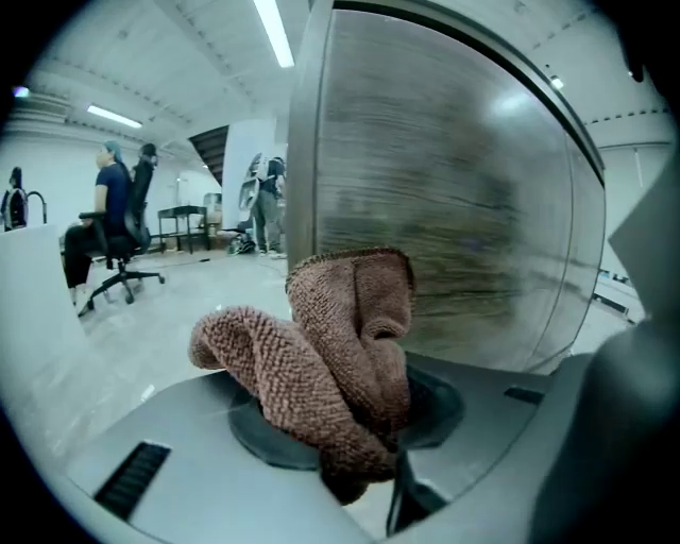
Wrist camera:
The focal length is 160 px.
<question>Please report the distance between the lens and point (230, 216). I need it in m. Round it.</question>
<answer>The camera sees point (230, 216) at a depth of 2.8 m.</answer>
<question>Which one's nearer, point (254, 134) or point (370, 344)?</question>
<answer>Out of point (254, 134) and point (370, 344), closest to the camera is point (370, 344).</answer>
<question>Tell me the distance between point (225, 234) and point (254, 134). I need it in m. Round it.</question>
<answer>Point (225, 234) and point (254, 134) sit about 2.1 m from each other.</answer>
<question>What's the depth of point (225, 217) in this frame? I need it in m. Round it.</question>
<answer>Point (225, 217) lies at roughly 2.9 m from the camera.</answer>
<question>What is the distance between the camera and point (225, 234)? I need it in m. Round it.</question>
<answer>As far as I can tell, point (225, 234) is 3.1 m from the camera.</answer>
<question>I'm wondering how far point (230, 216) is from point (370, 344). I need it in m. Round it.</question>
<answer>The distance separating point (370, 344) and point (230, 216) is roughly 3.8 m.</answer>
